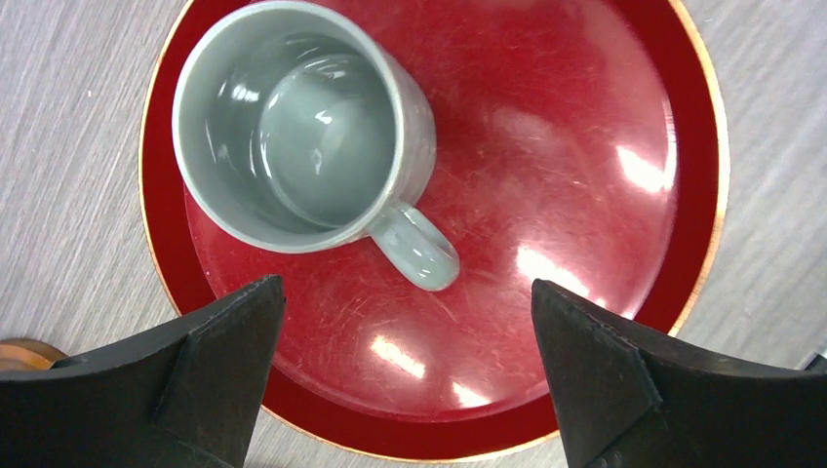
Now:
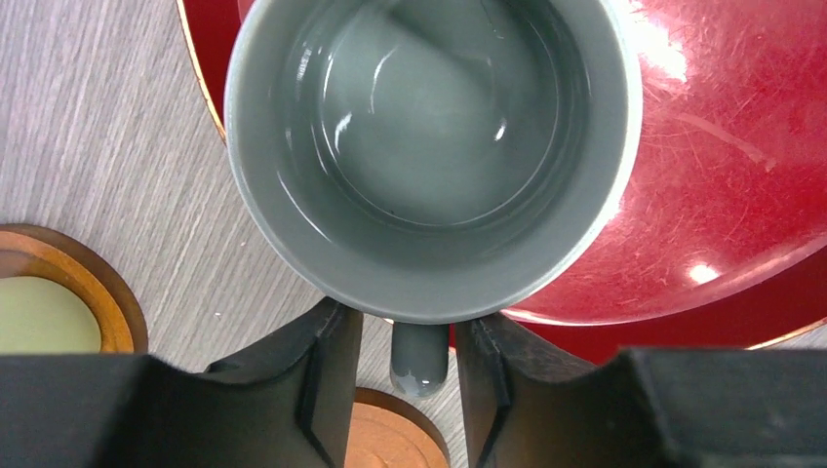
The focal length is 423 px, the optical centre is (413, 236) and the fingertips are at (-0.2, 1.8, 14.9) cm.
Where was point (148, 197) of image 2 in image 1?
[116, 319]
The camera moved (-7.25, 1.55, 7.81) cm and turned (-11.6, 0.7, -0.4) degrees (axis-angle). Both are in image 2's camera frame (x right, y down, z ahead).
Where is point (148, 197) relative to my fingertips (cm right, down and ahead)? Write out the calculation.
In image 1: (116, 319)
Lens distortion: small, but the parallax is too slight for a reliable depth
Depth ≈ 19.8 cm
Right of the camera = (x − centre x) × depth ÷ focal length = (148 − 413) × 19.8 ÷ 423 = -12.4 cm
Down from the camera = (y − centre y) × depth ÷ focal length = (197 − 236) × 19.8 ÷ 423 = -1.8 cm
Offset = (right, down, depth) − fingertips = (-12.4, -1.8, 19.8) − (-0.2, 1.8, 14.9) = (-12.2, -3.6, 4.9) cm
Would closing now pinch that exact spot? no
